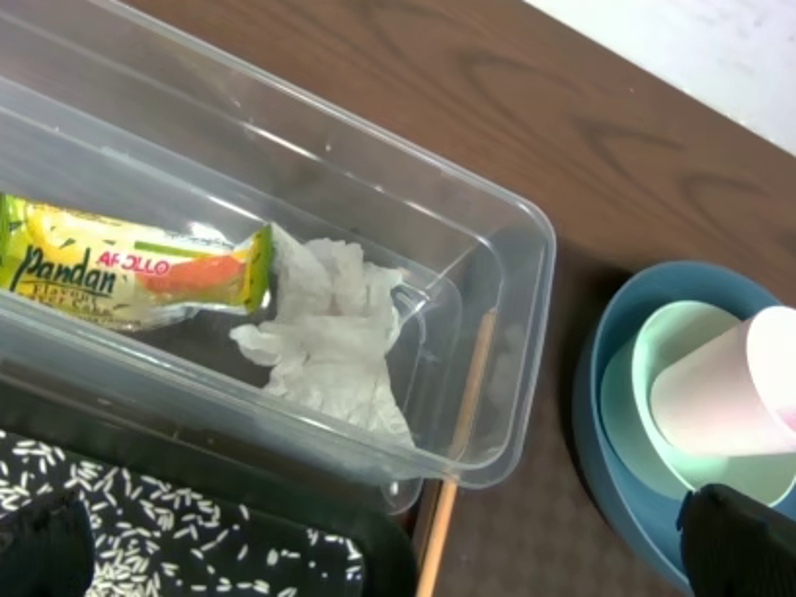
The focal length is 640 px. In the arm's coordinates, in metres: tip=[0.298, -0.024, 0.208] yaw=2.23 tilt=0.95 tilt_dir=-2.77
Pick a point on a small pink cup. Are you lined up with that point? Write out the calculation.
Small pink cup: at (759, 385)
Where the gripper would land if it went straight down: (199, 567)
Error right in the picture ≈ 0.274 m
Error up in the picture ≈ 0.093 m
Picture right, in the arm's axes = (cos(yaw), sin(yaw)) = (cos(2.23), sin(2.23)) = (-0.612, 0.790)
Picture up, in the arm's axes = (-sin(yaw), cos(yaw)) = (-0.790, -0.612)
Move = error right · picture right + error up · picture up = 0.274 · (-0.612, 0.790) + 0.093 · (-0.790, -0.612) = (-0.241, 0.160) m
Goal = tip + move = (0.298, -0.024) + (-0.241, 0.160) = (0.057, 0.136) m
Distance to move = √((-0.241)² + 0.160²) = 0.289 m
Lined up (within 0.02 m)? 0.289 ≥ 0.02, so no
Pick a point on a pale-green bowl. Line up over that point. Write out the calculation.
Pale-green bowl: at (668, 356)
Where the gripper would land if it went straight down: (199, 567)
Error right in the picture ≈ 0.244 m
Error up in the picture ≈ 0.116 m
Picture right, in the arm's axes = (cos(yaw), sin(yaw)) = (cos(2.23), sin(2.23)) = (-0.612, 0.790)
Picture up, in the arm's axes = (-sin(yaw), cos(yaw)) = (-0.790, -0.612)
Move = error right · picture right + error up · picture up = 0.244 · (-0.612, 0.790) + 0.116 · (-0.790, -0.612) = (-0.241, 0.122) m
Goal = tip + move = (0.298, -0.024) + (-0.241, 0.122) = (0.057, 0.098) m
Distance to move = √((-0.241)² + 0.122²) = 0.270 m
Lined up to begin with (within 0.02 m)? 0.270 ≥ 0.02, so no
